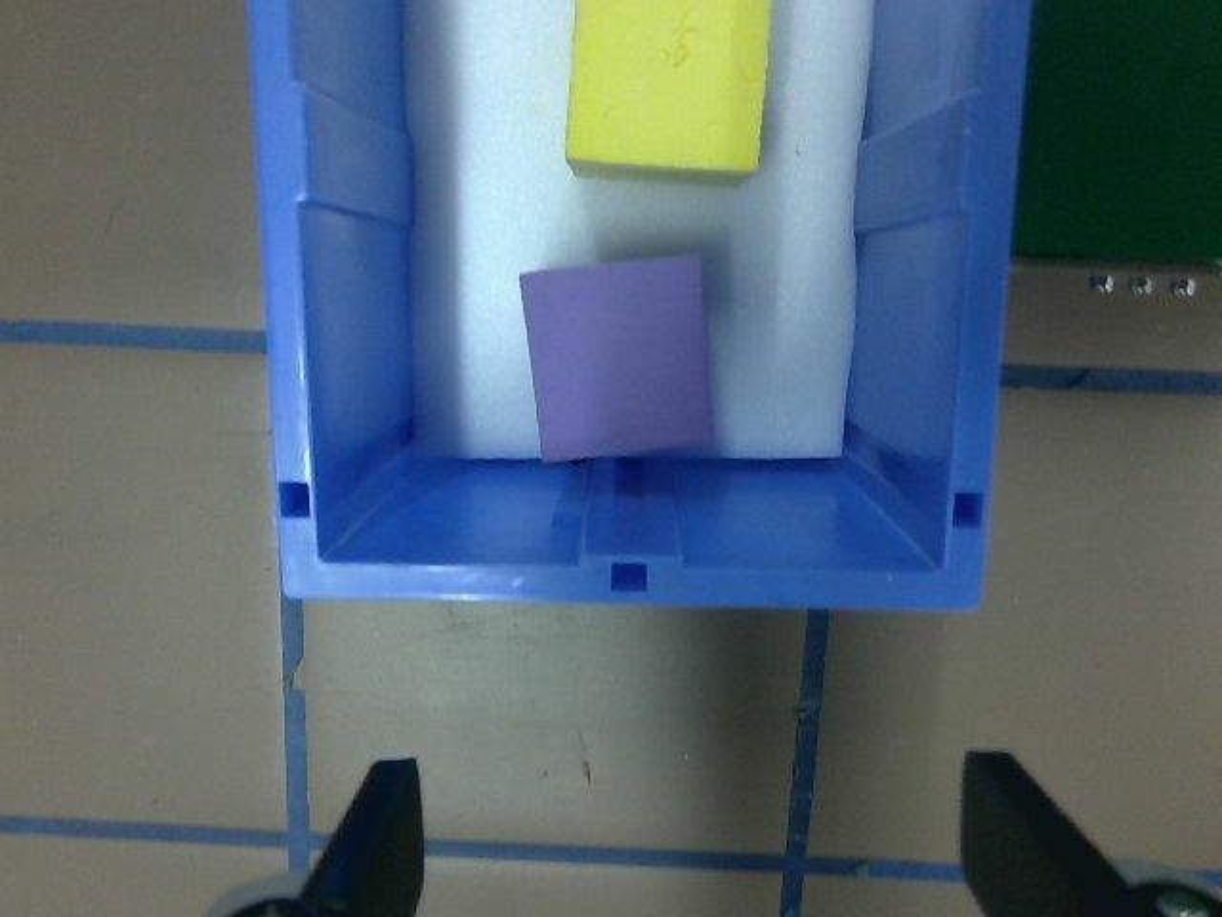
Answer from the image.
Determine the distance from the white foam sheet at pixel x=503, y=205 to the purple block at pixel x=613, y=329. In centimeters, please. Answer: 8.2
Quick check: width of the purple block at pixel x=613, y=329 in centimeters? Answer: 5.7
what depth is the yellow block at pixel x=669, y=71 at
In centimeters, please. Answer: 26.8
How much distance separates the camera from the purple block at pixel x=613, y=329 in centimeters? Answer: 28.8
